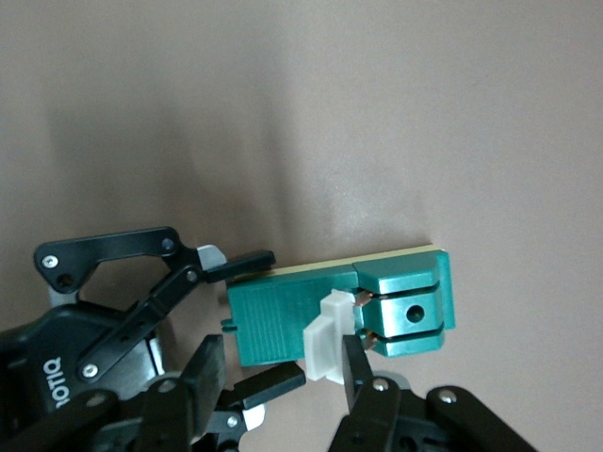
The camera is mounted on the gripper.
Compute the displacement from the fingertips to the ribbed green rectangular load switch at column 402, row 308 in the end-effector frame. Reply in plain English.

In the tool frame, the ribbed green rectangular load switch is offset from the fingertips by 5.9 cm to the right, 1.9 cm up and 1.4 cm forward.

